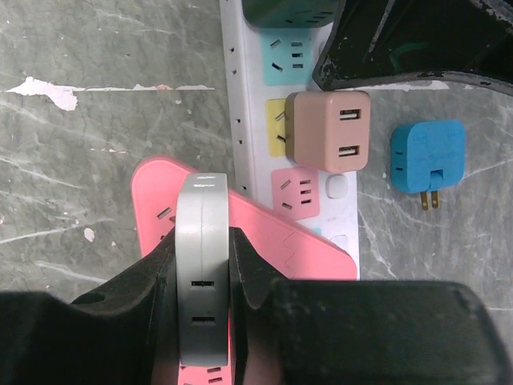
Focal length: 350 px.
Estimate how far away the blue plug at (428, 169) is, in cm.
28.6
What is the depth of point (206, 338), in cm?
11.1
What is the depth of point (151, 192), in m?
0.168
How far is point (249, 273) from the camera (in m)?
0.093
